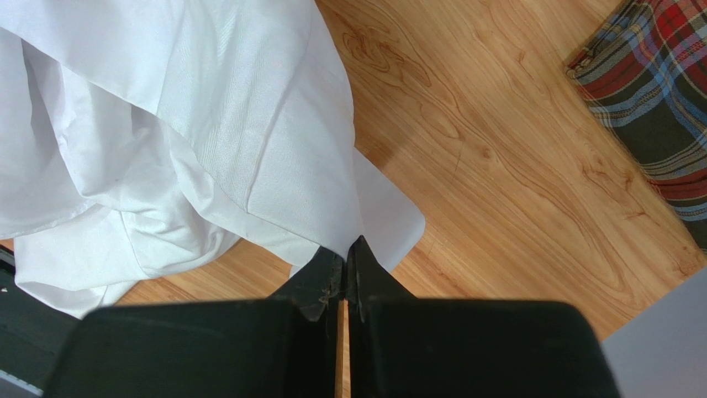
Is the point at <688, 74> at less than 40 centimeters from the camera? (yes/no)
yes
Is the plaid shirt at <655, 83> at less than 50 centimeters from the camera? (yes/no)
yes
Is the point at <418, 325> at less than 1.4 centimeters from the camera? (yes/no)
no
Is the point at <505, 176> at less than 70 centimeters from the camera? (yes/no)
yes
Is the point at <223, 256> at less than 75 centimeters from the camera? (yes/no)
yes
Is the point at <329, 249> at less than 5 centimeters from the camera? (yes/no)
no
